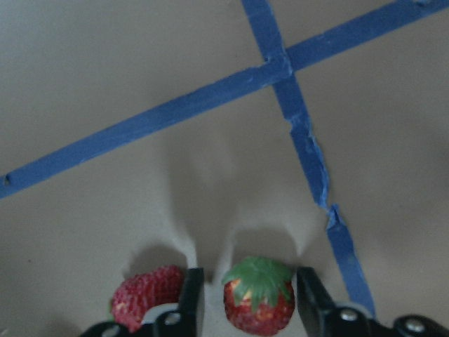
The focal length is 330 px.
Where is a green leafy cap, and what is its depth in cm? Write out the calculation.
Pixel: (264, 276)
Endpoints: (244, 258), (275, 306)
Size in pixels = √((275 − 244)² + (306 − 258)²) = 57 px
Real size ≈ 2.5 cm
Distance from the camera = focal length × real size ÷ size in pixels = 330 × 2.5 ÷ 57 = 14.5 cm
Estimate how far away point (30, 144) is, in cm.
15.3
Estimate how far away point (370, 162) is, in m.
0.137
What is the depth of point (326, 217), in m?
0.144
